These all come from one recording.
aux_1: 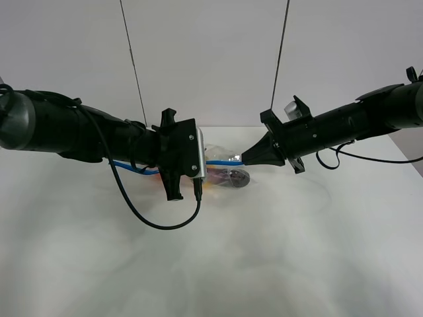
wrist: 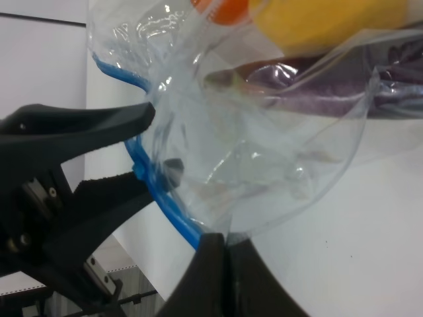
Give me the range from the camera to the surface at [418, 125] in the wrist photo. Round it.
22cm or so.
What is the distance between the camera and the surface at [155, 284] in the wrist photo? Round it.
The camera is 50cm from the surface at [155, 284] in the wrist photo.
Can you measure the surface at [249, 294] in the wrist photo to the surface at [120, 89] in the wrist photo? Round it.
Looks like 54cm.
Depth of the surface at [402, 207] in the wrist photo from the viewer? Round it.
About 23cm.
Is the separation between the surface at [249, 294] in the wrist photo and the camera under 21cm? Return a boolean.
true
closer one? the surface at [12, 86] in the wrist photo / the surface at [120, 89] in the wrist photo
Looks like the surface at [120, 89] in the wrist photo.
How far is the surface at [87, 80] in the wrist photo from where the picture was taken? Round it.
Maybe 71cm.
